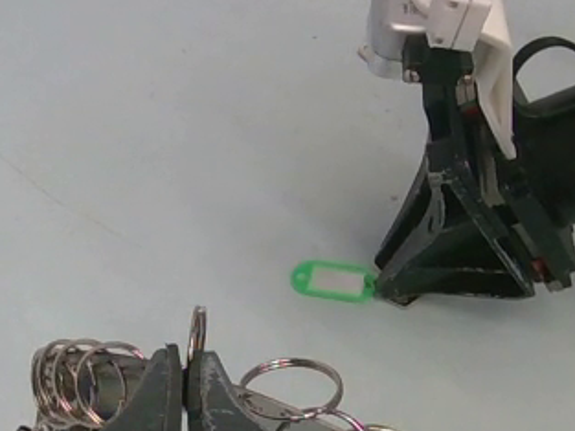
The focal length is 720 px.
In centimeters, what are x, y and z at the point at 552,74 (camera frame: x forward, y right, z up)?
(48.4, 16.4, 8.7)

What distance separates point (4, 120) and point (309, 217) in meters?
0.27

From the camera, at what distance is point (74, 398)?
0.532 feet

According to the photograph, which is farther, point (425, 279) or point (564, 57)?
point (564, 57)

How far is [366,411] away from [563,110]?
170 mm

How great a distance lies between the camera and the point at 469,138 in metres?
0.30

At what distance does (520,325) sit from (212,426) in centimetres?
31.9

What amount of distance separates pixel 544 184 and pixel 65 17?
0.45 metres

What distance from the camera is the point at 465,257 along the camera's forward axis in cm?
36.2

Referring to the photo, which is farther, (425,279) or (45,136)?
(45,136)

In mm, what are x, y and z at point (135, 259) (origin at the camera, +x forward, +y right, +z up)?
(451, -98, -28)

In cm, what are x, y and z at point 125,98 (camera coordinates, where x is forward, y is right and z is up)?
(54.0, -12.2, 8.8)

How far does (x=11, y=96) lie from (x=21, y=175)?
0.09 metres

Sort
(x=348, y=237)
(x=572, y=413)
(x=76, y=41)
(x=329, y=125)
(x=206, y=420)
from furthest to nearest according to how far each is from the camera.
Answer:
(x=76, y=41), (x=329, y=125), (x=348, y=237), (x=572, y=413), (x=206, y=420)

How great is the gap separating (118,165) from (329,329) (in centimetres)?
19.9

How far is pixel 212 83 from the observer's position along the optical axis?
0.53m

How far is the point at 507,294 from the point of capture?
1.211ft

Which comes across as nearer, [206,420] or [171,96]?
[206,420]

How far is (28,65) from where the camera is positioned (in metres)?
0.58

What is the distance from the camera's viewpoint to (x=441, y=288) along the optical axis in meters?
0.38

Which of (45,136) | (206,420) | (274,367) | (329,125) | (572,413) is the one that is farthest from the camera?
(45,136)

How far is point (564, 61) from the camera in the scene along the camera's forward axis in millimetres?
488

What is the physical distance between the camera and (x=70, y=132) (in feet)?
1.74
